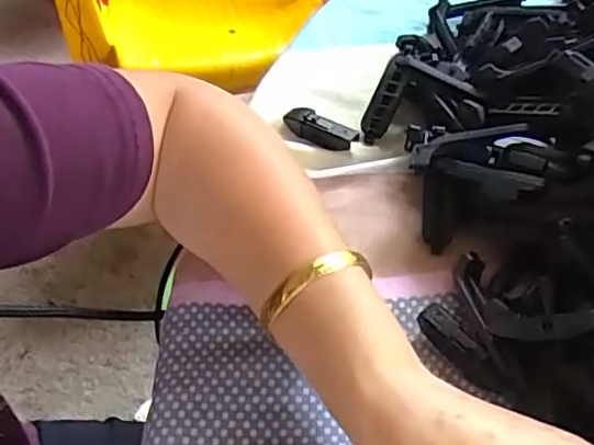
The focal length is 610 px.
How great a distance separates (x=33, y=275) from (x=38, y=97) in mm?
1136

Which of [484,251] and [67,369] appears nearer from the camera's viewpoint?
[484,251]

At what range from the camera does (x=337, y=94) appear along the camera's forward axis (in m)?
0.427

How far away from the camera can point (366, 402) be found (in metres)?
0.212

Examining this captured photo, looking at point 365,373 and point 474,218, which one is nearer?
point 365,373

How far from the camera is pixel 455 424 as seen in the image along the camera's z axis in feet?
0.644

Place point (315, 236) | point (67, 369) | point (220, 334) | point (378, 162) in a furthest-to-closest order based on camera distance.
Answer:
1. point (67, 369)
2. point (378, 162)
3. point (220, 334)
4. point (315, 236)

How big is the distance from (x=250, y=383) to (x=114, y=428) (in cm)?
31.3

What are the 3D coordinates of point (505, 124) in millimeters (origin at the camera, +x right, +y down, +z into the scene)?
(116, -55, 342)

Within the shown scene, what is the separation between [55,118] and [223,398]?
0.494ft

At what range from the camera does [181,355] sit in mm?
307

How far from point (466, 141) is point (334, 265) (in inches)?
5.04

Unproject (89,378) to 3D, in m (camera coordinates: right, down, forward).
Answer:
(-0.388, 0.293, 1.151)

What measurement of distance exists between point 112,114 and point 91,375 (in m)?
0.971

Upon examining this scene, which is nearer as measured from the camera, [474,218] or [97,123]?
[97,123]

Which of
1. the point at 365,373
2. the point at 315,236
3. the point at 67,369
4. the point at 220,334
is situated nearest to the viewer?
the point at 365,373

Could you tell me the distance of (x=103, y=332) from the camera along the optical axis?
1.194 meters

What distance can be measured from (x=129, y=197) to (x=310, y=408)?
134 mm

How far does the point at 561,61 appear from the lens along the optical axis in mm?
350

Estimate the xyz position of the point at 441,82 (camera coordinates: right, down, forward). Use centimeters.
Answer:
(9.1, -8.7, 38.4)

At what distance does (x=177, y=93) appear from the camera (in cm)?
32.3

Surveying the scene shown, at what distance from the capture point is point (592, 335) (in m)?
0.273

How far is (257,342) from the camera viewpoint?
12.14 inches
